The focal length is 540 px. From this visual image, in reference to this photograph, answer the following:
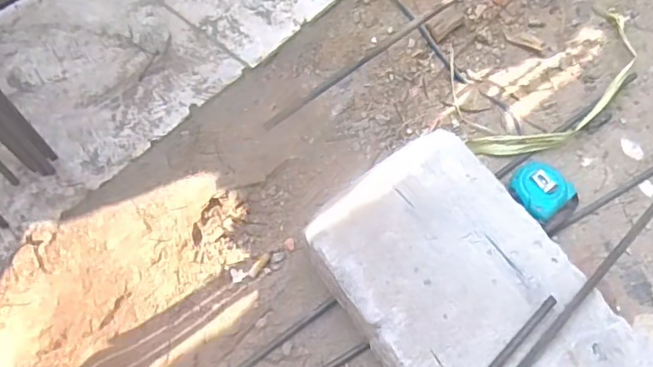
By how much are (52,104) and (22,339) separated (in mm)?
283

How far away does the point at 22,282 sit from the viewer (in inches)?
22.81

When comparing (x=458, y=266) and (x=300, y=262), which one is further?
(x=300, y=262)

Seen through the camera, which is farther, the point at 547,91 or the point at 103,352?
the point at 547,91

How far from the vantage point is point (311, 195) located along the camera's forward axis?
67.3 cm

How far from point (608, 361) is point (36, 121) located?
0.674 metres

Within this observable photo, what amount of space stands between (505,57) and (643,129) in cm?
21.4

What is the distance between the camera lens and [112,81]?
0.697m

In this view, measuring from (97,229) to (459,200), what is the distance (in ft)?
1.286

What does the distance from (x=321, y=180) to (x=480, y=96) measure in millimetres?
256

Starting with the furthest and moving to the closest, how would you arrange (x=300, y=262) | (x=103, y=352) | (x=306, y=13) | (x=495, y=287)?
(x=306, y=13)
(x=300, y=262)
(x=103, y=352)
(x=495, y=287)

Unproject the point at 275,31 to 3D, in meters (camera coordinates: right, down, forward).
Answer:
(-0.068, -0.205, 0.725)

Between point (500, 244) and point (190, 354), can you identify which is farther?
point (190, 354)

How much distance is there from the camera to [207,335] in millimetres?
594

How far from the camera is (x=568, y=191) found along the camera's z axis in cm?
63.0

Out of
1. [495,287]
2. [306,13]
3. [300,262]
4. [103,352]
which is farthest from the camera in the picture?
[306,13]

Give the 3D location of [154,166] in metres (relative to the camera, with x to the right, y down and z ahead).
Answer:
(-0.199, -0.020, 0.640)

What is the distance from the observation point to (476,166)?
22.00 inches

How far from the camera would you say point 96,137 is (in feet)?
2.159

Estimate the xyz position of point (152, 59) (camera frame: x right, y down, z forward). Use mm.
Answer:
(-226, -161, 714)

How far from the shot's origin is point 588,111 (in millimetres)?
709

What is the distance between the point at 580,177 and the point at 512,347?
0.978ft

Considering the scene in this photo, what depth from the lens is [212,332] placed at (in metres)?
0.595
